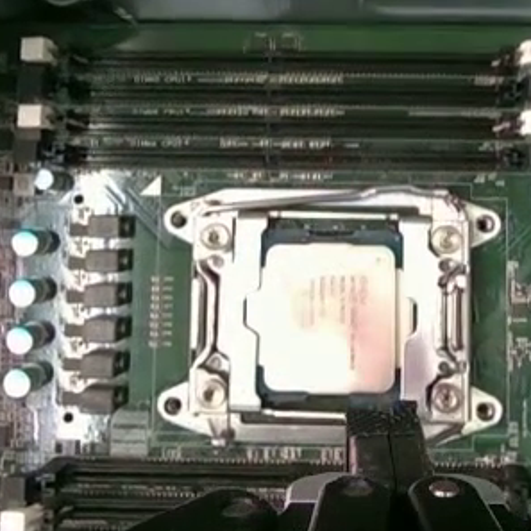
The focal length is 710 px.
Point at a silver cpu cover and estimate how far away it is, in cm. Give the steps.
Pixel: (329, 295)
Endpoints: (193, 317), (468, 315)
Apparent size = √((468 − 193)² + (317 − 315)²) = 275 px
Real size ≈ 8.2 cm
Depth = focal length × real size ÷ apparent size = 710 × 8.2 ÷ 275 = 21.2 cm
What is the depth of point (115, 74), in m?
0.22
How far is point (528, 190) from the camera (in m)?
0.22
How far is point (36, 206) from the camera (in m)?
0.22
